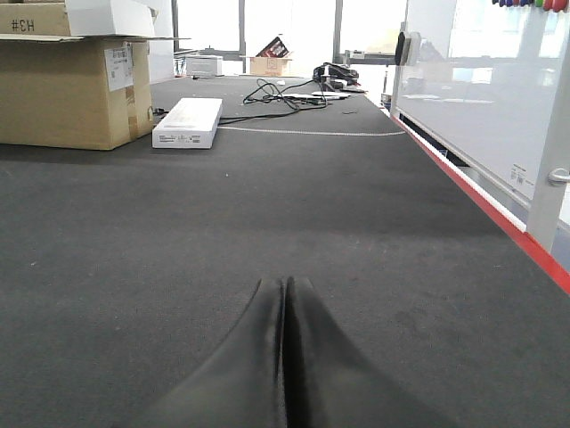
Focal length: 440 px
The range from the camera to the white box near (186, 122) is 113.4 cm.
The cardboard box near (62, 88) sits 97.2 cm from the camera.
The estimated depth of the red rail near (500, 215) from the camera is 70.2 cm.
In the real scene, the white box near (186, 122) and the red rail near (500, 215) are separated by 76.5 cm, point to point.
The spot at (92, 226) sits 62.4 cm from the camera.
